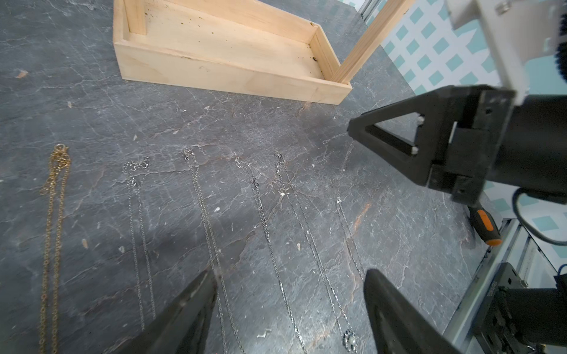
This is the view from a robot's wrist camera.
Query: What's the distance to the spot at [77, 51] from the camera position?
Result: 190 millimeters
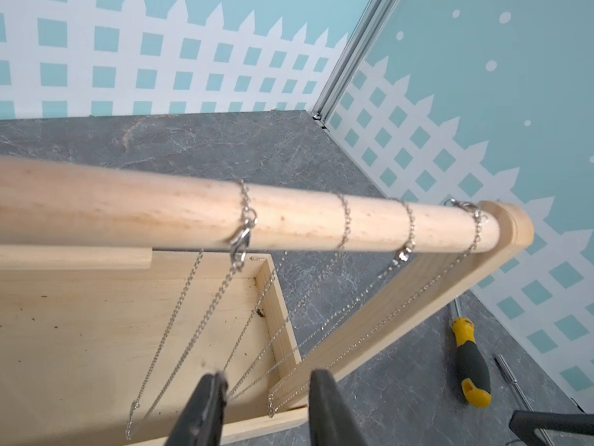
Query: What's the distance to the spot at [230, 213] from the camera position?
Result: 87 millimeters
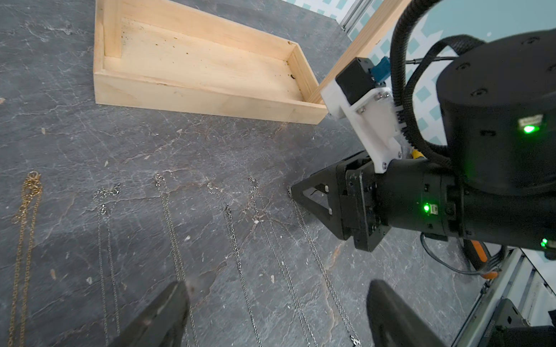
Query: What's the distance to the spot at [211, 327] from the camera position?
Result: 194 millimeters
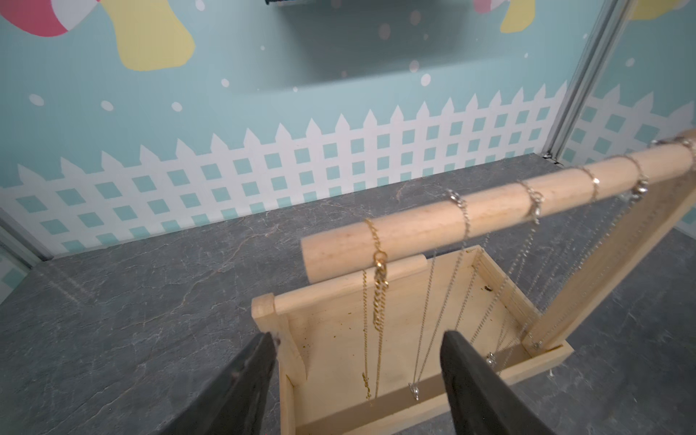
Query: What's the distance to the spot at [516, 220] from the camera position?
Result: 112 millimeters
